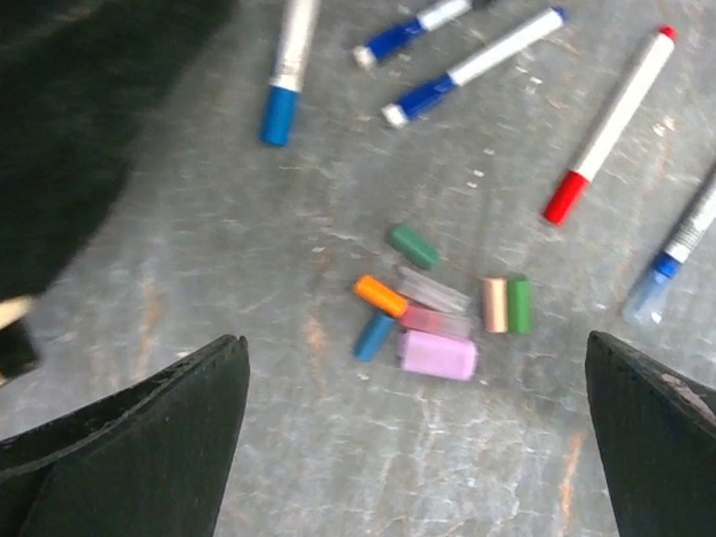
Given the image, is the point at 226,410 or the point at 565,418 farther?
the point at 565,418

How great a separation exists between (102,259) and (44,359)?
7.3 centimetres

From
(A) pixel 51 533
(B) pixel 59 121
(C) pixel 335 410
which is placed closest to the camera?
(A) pixel 51 533

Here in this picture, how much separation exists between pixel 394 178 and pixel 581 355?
150 millimetres

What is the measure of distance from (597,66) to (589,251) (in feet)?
0.341

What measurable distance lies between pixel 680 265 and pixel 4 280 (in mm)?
326

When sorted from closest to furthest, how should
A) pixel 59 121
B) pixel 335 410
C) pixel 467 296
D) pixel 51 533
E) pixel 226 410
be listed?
pixel 51 533 < pixel 226 410 < pixel 59 121 < pixel 467 296 < pixel 335 410

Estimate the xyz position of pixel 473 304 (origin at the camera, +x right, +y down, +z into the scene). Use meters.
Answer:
(0.068, 0.021, 0.333)

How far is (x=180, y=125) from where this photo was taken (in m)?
0.350

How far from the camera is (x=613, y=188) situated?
316mm

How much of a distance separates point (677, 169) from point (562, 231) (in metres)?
0.073

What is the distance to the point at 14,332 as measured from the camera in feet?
1.213

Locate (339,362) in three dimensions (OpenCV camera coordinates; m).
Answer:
(-0.010, 0.056, 0.348)

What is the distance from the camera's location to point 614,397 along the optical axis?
4.72 inches

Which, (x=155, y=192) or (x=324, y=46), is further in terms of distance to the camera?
(x=155, y=192)

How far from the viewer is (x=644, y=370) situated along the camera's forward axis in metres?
0.107

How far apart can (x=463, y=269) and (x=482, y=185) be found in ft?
0.163

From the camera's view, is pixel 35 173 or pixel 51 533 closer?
pixel 51 533

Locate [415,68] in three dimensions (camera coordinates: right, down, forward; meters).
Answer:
(0.033, -0.113, 0.327)

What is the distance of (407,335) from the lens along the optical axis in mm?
325

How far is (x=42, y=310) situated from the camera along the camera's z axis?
372 millimetres

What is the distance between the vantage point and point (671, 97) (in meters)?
0.307

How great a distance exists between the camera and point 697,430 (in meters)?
0.082
